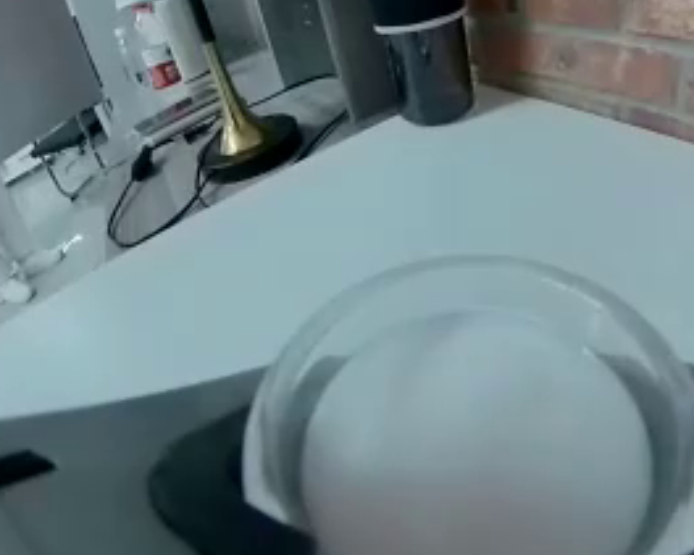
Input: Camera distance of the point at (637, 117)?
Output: The depth is 26.1cm.
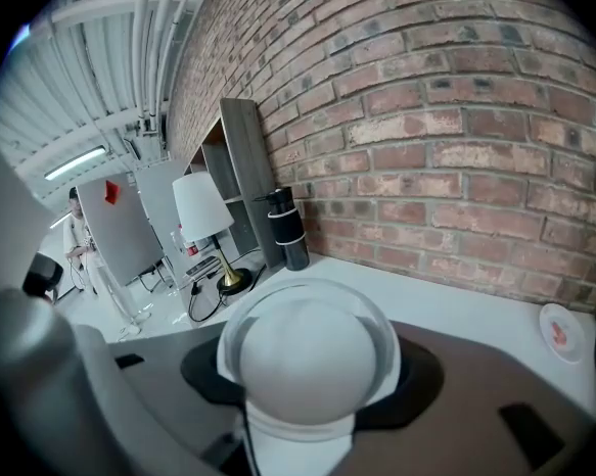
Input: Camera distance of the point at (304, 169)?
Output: The depth is 43.4cm.
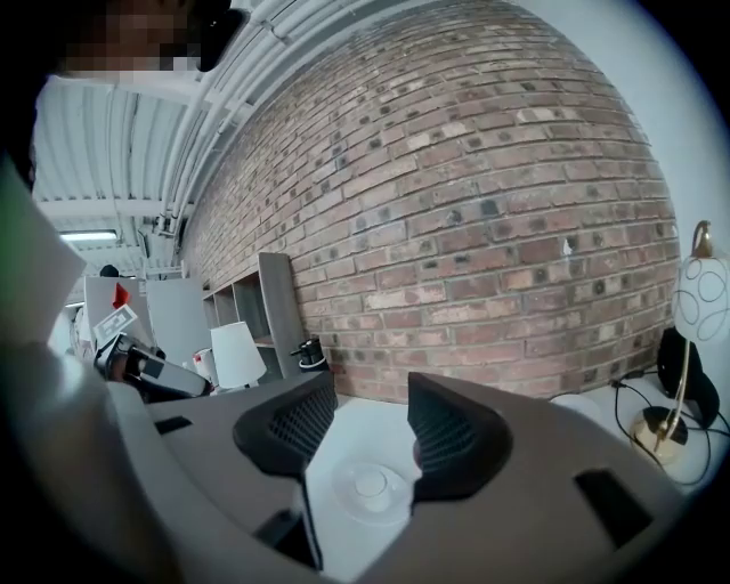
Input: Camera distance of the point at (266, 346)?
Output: The depth is 56.8cm.
